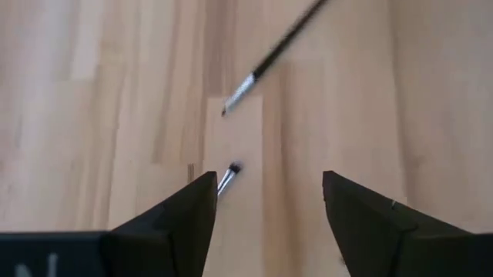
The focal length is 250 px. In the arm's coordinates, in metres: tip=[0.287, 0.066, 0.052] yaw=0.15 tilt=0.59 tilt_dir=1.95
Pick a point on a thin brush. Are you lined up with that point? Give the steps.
Thin brush: pixel (256, 75)
Going straight down, the gripper lands at: (278, 189)
Gap right in the picture ~ -0.015 m
Gap up in the picture ~ 0.084 m
Picture right, in the arm's axes = (cos(yaw), sin(yaw)) = (cos(0.15), sin(0.15)) = (0.989, 0.149)
Picture up, in the arm's axes = (-sin(yaw), cos(yaw)) = (-0.149, 0.989)
Move = gap right * picture right + gap up * picture up = -0.015 * (0.989, 0.149) + 0.084 * (-0.149, 0.989) = (-0.027, 0.081) m
New position = tip + move = (0.287, 0.066) + (-0.027, 0.081) = (0.260, 0.147) m
Distance to move = sqrt((-0.027)**2 + 0.081**2) = 0.085 m
Lined up (within 0.02 m)? 0.085 >= 0.02, so no
